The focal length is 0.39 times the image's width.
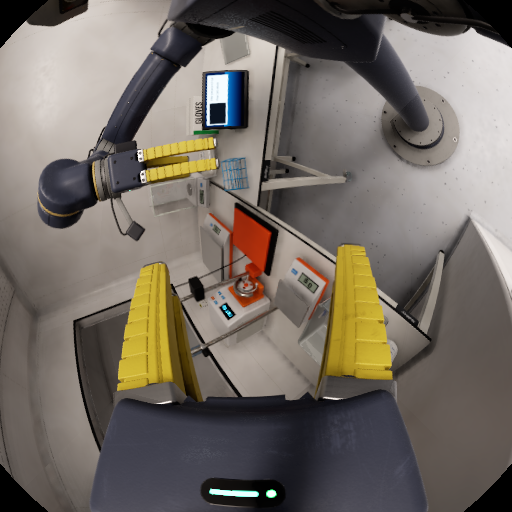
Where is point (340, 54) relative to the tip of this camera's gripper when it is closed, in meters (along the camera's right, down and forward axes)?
(0.157, -0.384, 0.057)

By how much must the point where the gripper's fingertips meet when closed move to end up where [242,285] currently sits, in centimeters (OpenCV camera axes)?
(-6.5, 13.1, 83.6)

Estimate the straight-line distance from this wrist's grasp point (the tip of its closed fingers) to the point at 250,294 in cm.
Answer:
82.2

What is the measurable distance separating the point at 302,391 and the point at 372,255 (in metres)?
1.105

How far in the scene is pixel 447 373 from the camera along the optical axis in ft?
0.710

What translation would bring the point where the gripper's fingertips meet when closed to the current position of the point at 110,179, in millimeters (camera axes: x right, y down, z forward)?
(-188, -116, 51)

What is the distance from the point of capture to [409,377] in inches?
15.09

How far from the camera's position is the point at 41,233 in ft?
2.540

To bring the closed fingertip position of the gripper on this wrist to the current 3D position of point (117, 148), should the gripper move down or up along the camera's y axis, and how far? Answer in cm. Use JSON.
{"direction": "up", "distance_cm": 17.0}

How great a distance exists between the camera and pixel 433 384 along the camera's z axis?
0.238 m

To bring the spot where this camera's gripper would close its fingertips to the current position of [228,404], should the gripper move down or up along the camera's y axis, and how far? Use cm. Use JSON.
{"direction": "down", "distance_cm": 2.9}

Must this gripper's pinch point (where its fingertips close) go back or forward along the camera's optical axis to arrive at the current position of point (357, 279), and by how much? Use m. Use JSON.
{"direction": "back", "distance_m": 0.054}

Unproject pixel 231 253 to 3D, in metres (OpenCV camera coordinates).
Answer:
(-0.149, -0.015, 1.202)

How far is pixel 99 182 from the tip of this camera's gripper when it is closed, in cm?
24.3

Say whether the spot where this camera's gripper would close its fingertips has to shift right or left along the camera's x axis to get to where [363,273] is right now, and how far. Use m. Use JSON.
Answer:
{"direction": "right", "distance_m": 0.060}

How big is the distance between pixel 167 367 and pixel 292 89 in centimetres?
204.4

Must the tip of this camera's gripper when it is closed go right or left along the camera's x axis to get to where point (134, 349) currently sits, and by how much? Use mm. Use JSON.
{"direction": "left", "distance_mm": 48}

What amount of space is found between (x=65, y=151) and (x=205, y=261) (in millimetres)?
1269

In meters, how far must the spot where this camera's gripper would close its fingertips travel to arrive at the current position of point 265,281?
0.883

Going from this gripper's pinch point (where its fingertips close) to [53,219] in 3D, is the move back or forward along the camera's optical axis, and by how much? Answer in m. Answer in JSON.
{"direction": "forward", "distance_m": 0.022}
